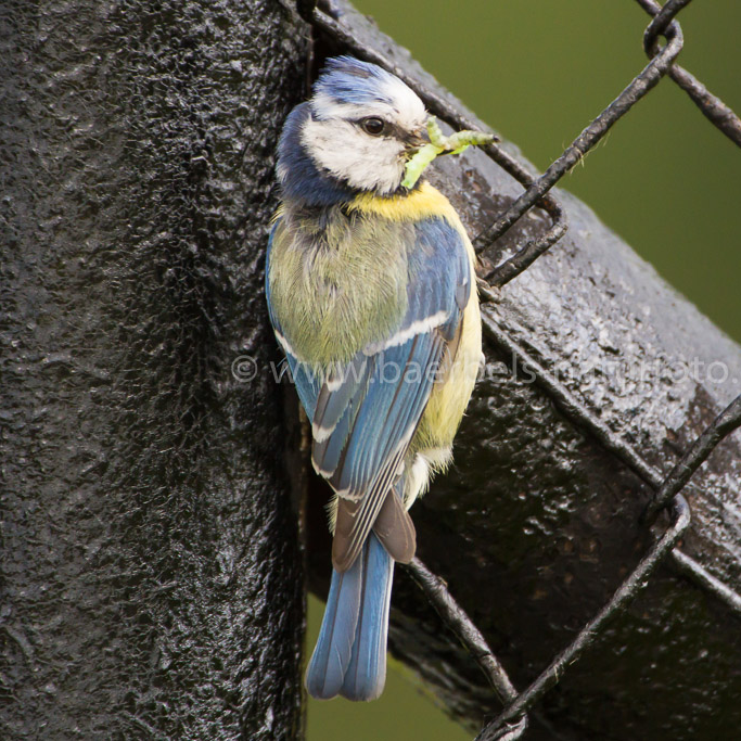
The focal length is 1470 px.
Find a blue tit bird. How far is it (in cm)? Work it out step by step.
Position in the image: (368, 341)
Opposite edges: (359, 61), (372, 697)
Span in the image = sqrt((372 - 359)^2 + (697 - 61)^2) = 636 px
Physical span: about 11.3 cm
Distance = focal length * physical span / span in the image = 1470 * 11.3 / 636 = 26.1 cm
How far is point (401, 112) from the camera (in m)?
0.267
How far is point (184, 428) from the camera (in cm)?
21.4
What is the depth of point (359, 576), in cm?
23.7
